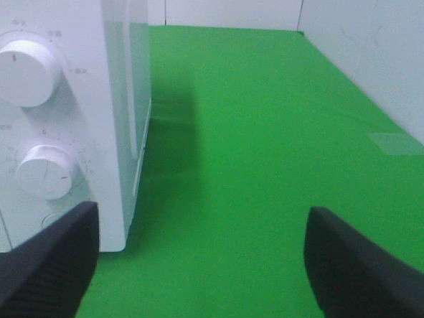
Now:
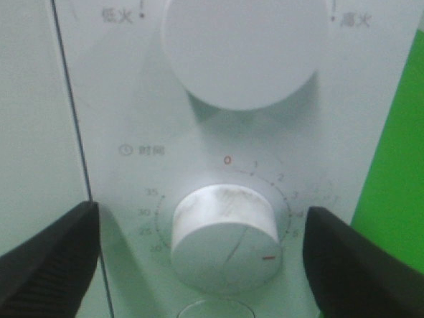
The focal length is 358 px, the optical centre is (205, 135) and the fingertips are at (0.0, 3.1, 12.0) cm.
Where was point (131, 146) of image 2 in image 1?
out of view
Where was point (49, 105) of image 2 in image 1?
out of view
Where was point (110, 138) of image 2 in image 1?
out of view
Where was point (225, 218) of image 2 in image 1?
[38, 157]
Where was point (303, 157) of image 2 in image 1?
[81, 130]
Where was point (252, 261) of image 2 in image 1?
[56, 179]
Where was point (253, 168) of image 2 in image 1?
[58, 136]
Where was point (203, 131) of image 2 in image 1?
[28, 118]
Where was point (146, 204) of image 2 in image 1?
[9, 155]
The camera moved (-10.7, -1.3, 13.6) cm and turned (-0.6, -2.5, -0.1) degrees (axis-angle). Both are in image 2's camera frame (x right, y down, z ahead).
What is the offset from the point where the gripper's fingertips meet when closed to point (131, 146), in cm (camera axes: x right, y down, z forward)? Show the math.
In image 1: out of view, so can't triangulate
Depth ≈ 11.4 cm
Right of the camera = (x - centre x) × depth / focal length = (131 - 205) × 11.4 / 358 = -2.4 cm
Down from the camera = (y - centre y) × depth / focal length = (146 - 135) × 11.4 / 358 = 0.4 cm
Offset = (right, down, depth) - fingertips = (-2.4, 0.4, 11.4) - (0.0, 3.1, 12.0) = (-2.4, -2.7, -0.6) cm
Between the fingers? no
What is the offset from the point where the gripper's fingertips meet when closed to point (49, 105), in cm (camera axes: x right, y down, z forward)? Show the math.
In image 1: out of view, so can't triangulate
Depth ≈ 10.7 cm
Right of the camera = (x - centre x) × depth / focal length = (49 - 205) × 10.7 / 358 = -4.7 cm
Down from the camera = (y - centre y) × depth / focal length = (105 - 135) × 10.7 / 358 = -0.9 cm
Offset = (right, down, depth) - fingertips = (-4.7, -0.9, 10.7) - (0.0, 3.1, 12.0) = (-4.7, -4.0, -1.3) cm
Between the fingers? no
